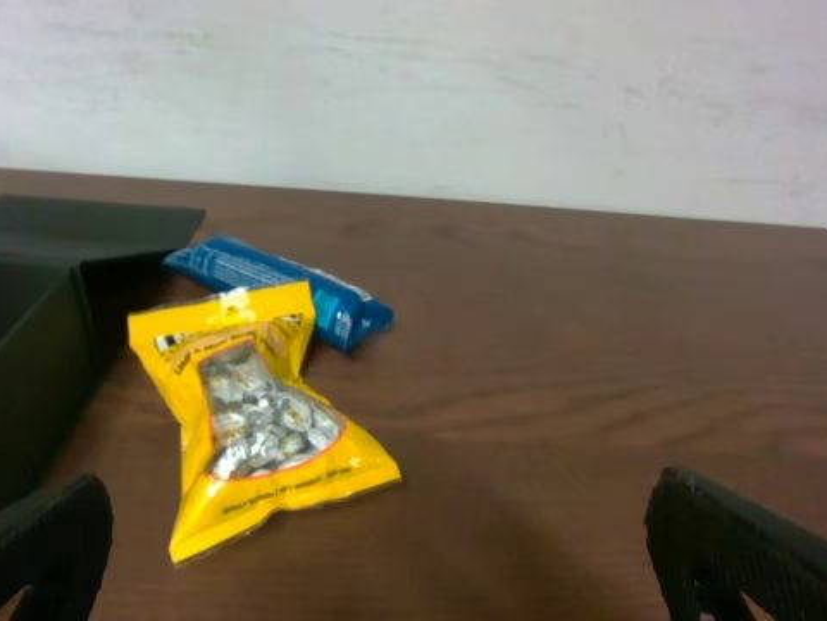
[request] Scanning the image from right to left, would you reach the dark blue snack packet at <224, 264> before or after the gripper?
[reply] After.
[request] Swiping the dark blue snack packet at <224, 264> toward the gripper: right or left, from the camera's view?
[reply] Right.
